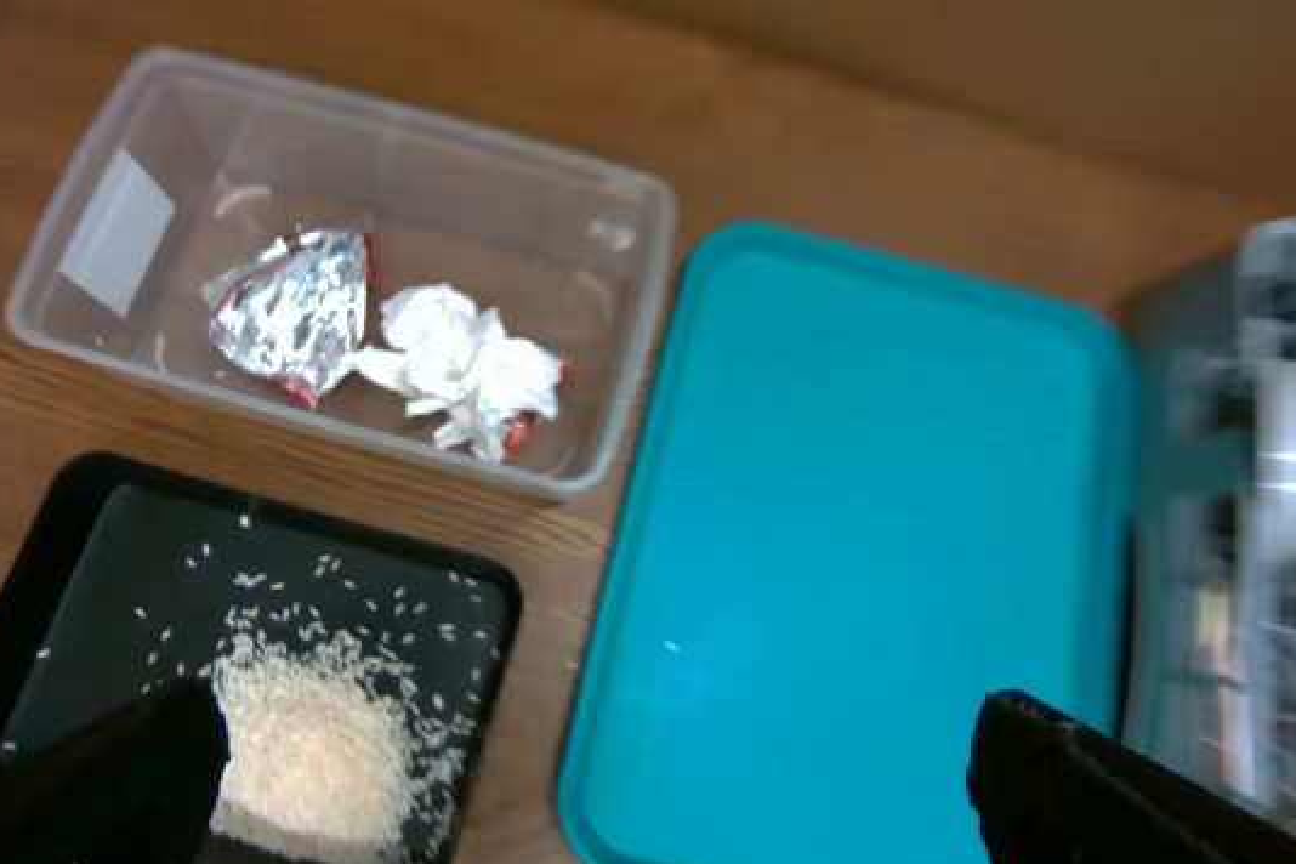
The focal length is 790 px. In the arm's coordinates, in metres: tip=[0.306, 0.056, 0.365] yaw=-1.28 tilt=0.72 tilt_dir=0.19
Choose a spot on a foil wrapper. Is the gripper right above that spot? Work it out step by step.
Foil wrapper: at (287, 326)
Spot straight below the gripper: (541, 666)
Gap right in the picture ≈ -0.156 m
Gap up in the picture ≈ 0.196 m
Picture right, in the arm's axes = (cos(yaw), sin(yaw)) = (cos(-1.28), sin(-1.28)) = (0.287, -0.958)
Picture up, in the arm's axes = (-sin(yaw), cos(yaw)) = (0.958, 0.287)
Move = gap right · picture right + gap up · picture up = -0.156 · (0.287, -0.958) + 0.196 · (0.958, 0.287) = (0.143, 0.206) m
Goal = tip + move = (0.306, 0.056) + (0.143, 0.206) = (0.449, 0.262) m
Distance to move = √(0.143² + 0.206²) = 0.251 m
Lined up (within 0.02 m)? 0.251 ≥ 0.02, so no
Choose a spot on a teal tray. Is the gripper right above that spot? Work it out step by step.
Teal tray: at (870, 549)
Spot straight below the gripper: (541, 666)
Gap right in the picture ≈ 0.203 m
Gap up in the picture ≈ 0.071 m
Picture right, in the arm's axes = (cos(yaw), sin(yaw)) = (cos(-1.28), sin(-1.28)) = (0.287, -0.958)
Picture up, in the arm's axes = (-sin(yaw), cos(yaw)) = (0.958, 0.287)
Move = gap right · picture right + gap up · picture up = 0.203 · (0.287, -0.958) + 0.071 · (0.958, 0.287) = (0.126, -0.174) m
Goal = tip + move = (0.306, 0.056) + (0.126, -0.174) = (0.432, -0.118) m
Distance to move = √(0.126² + (-0.174)²) = 0.215 m
Lined up (within 0.02 m)? 0.215 ≥ 0.02, so no
